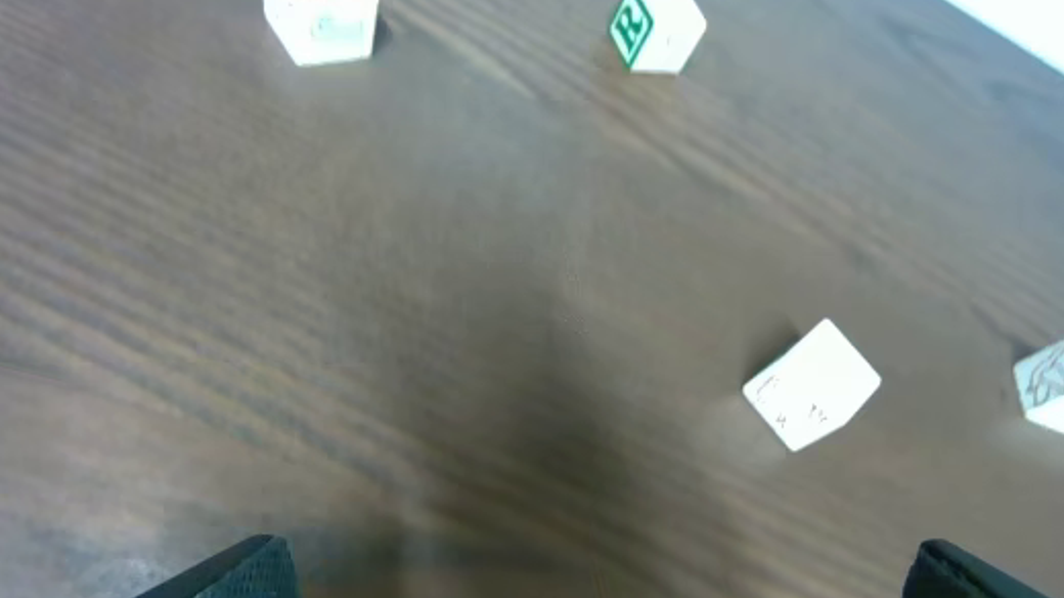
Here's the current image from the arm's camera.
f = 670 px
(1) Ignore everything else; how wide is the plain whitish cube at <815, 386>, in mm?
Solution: 41 mm
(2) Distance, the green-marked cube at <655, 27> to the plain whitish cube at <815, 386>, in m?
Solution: 0.180 m
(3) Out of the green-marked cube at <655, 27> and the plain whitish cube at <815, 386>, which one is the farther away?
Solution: the green-marked cube
